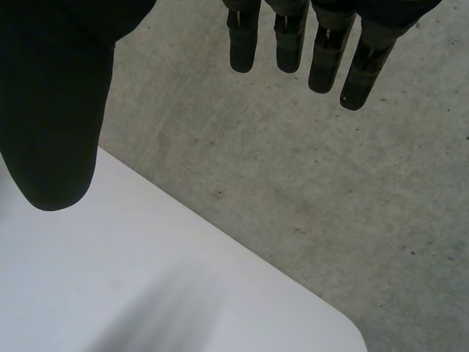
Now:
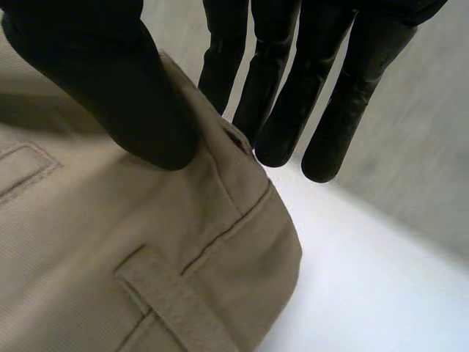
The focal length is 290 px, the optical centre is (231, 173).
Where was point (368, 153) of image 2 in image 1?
[217, 186]
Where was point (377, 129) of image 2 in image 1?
[223, 168]
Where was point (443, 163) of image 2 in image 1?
[265, 197]
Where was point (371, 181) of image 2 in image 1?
[219, 208]
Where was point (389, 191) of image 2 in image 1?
[230, 216]
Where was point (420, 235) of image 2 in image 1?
[250, 248]
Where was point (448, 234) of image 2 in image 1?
[267, 247]
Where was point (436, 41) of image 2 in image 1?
[261, 110]
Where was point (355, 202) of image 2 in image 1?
[204, 225]
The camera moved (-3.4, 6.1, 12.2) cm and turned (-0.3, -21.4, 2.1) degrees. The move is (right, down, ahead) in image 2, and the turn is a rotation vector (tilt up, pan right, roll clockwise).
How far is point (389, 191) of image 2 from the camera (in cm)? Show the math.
In image 1: (230, 216)
Lens distortion: small
Corrected for the turn = (230, 216) rotated by (0.3, 21.4, -2.1) degrees = (345, 215)
Parallax in x = 345 − 389 = -44 px
Pixels from centre = 345 − 231 = 114 px
Depth = (focal length × move right − pixels from centre × move ahead) ÷ parallax = (290 × (-3.4) − 114 × 12.2) ÷ (-44) = (-986 − 1390.8) ÷ (-44) = -2376.8 ÷ (-44) = 54.0 cm
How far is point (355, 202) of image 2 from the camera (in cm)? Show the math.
In image 1: (204, 225)
Lens distortion: small
Corrected for the turn = (204, 225) rotated by (0.3, 21.4, -2.1) degrees = (317, 224)
Parallax in x = 317 − 355 = -38 px
Pixels from centre = 317 − 231 = 86 px
Depth = (focal length × move right − pixels from centre × move ahead) ÷ parallax = (290 × (-3.4) − 86 × 12.2) ÷ (-38) = (-986 − 1049.2) ÷ (-38) = -2035.2 ÷ (-38) = 53.6 cm
